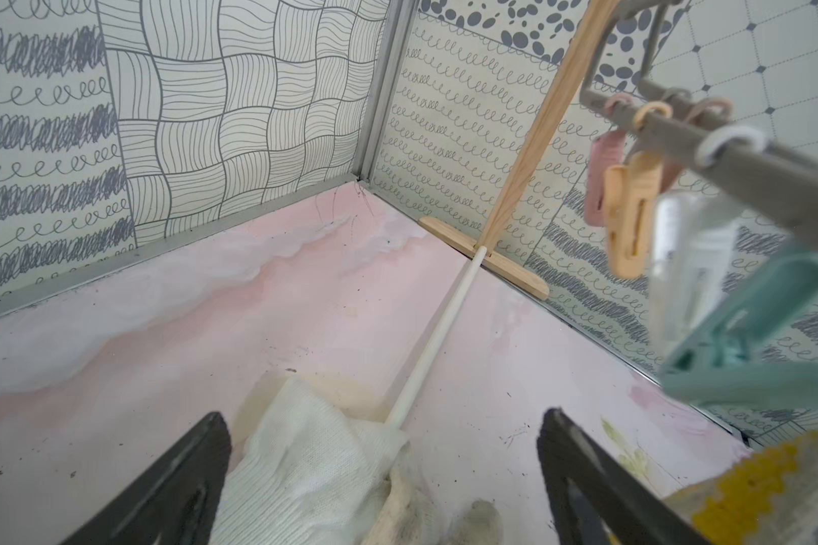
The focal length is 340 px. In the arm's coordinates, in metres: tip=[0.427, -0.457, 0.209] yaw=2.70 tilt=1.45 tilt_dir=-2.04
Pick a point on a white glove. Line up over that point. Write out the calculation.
White glove: at (315, 458)
Where the gripper would land: below the picture
Gap right in the picture ≈ -0.009 m
Gap up in the picture ≈ 0.060 m
Picture right, in the arm's axes = (cos(yaw), sin(yaw)) = (cos(2.70), sin(2.70)) = (-0.904, 0.427)
Picture up, in the arm's axes = (-sin(yaw), cos(yaw)) = (-0.427, -0.904)
Move = gap right × picture right + gap up × picture up = -0.009 × (-0.904, 0.427) + 0.060 × (-0.427, -0.904) = (-0.017, -0.058) m
Target = tip + move = (0.427, -0.457) + (-0.017, -0.058) = (0.410, -0.515) m
Distance to move = √((-0.017)² + (-0.058)²) = 0.060 m
Lined up already (within 0.02 m)? 0.060 ≥ 0.02, so no
